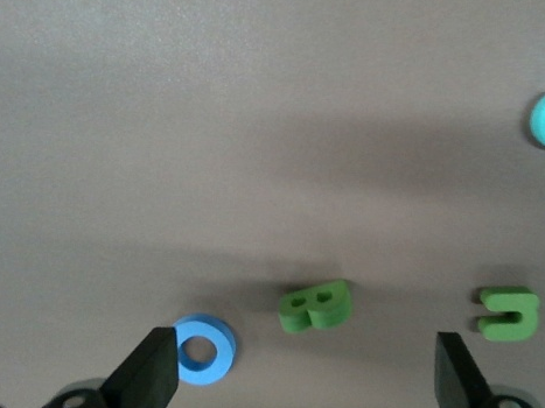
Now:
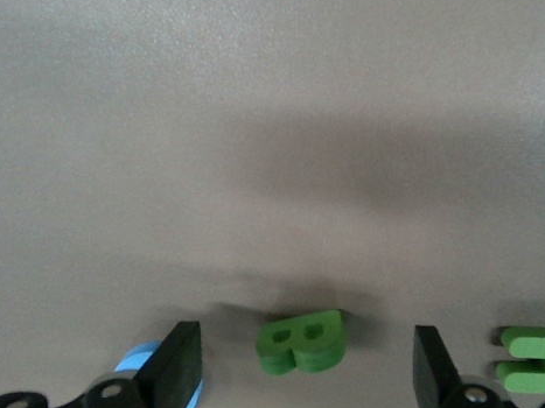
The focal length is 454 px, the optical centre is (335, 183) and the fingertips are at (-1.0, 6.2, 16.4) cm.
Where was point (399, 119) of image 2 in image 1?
[384, 121]
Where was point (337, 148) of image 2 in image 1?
[335, 147]
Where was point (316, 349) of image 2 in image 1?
[327, 309]
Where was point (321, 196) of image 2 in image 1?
[324, 187]
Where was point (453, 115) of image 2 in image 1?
[427, 115]
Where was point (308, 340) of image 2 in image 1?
[320, 304]
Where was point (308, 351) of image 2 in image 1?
[320, 311]
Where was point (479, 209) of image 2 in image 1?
[454, 191]
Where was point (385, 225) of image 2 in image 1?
[378, 208]
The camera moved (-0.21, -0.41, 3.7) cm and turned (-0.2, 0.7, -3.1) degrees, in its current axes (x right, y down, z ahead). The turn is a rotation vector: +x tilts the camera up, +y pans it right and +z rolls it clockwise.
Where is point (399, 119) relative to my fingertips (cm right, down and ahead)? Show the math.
Same point in image 1: (384, 121)
Lens distortion: small
Corrected for the turn = (384, 121) rotated by (0.2, -0.7, 3.1) degrees = (382, 122)
Disparity in x = 382 - 399 = -17 px
Pixels from centre = 382 - 335 = 47 px
Depth = (focal length * move right - pixels from centre * move ahead) / disparity = (454 * (-0.21) - 47 * 3.7) / (-17) = (-95.34 - 173.9) / (-17) = -269.24 / (-17) = 15.8 cm
Right of the camera = (x - centre x) * depth / focal length = (399 - 335) * 15.8 / 454 = 2.2 cm
Down from the camera = (y - centre y) * depth / focal length = (119 - 183) * 15.8 / 454 = -2.2 cm
From the fingertips = (right, down, depth) - fingertips = (2.2, -2.2, 15.8) - (-1.0, 6.2, 16.4) = (3.2, -8.4, -0.6) cm
Between the fingers? no
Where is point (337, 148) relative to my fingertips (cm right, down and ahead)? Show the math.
Same point in image 1: (335, 147)
Lens distortion: small
Corrected for the turn = (335, 147) rotated by (0.2, -0.7, 3.1) degrees = (331, 145)
Disparity in x = 331 - 337 = -6 px, too small to triangulate
Depth by eye ~ 15.6 cm
Right of the camera = (x - centre x) * depth / focal length = (337 - 335) * 15.6 / 454 = 0.1 cm
Down from the camera = (y - centre y) * depth / focal length = (148 - 183) * 15.6 / 454 = -1.2 cm
From the fingertips = (right, down, depth) - fingertips = (0.1, -1.2, 15.6) - (-1.0, 6.2, 16.4) = (1.1, -7.4, -0.8) cm
Between the fingers? no
